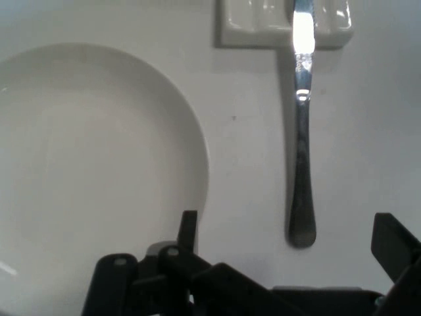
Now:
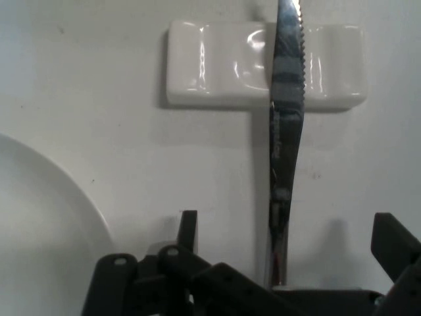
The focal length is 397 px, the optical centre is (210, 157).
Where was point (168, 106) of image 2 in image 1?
[221, 46]
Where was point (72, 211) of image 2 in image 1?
[163, 111]
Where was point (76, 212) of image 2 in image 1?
[167, 111]
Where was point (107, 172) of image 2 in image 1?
[182, 90]
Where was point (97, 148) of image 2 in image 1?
[174, 74]
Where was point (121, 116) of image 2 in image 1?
[189, 53]
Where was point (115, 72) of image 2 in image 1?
[183, 24]
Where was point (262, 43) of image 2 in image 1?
out of view
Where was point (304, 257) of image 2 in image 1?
[320, 145]
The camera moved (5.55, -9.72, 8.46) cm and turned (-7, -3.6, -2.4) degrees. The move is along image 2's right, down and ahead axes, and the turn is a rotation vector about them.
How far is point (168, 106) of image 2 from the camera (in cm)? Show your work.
Match in image 1: (221, 46)
Lens distortion: small
Corrected for the turn = (221, 46) rotated by (7, 3.6, 2.4) degrees = (253, -8)
Parallax in y = -8 - 106 = -114 px
Pixels from centre = -8 - 157 = -165 px
Depth = (focal length * move down - pixels from centre * move ahead) / parallax = (397 * (-9.72) - (-165) * 8.46) / (-114) = (-3858.84 - (-1395.9)) / (-114) = -2462.94 / (-114) = 21.6 cm
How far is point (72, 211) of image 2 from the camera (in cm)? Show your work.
Match in image 1: (163, 111)
Lens distortion: small
Corrected for the turn = (163, 111) rotated by (7, 3.6, 2.4) degrees = (190, 60)
Parallax in y = 60 - 211 = -151 px
Pixels from centre = 60 - 157 = -97 px
Depth = (focal length * move down - pixels from centre * move ahead) / parallax = (397 * (-9.72) - (-97) * 8.46) / (-151) = (-3858.84 - (-820.62)) / (-151) = -3038.22 / (-151) = 20.1 cm
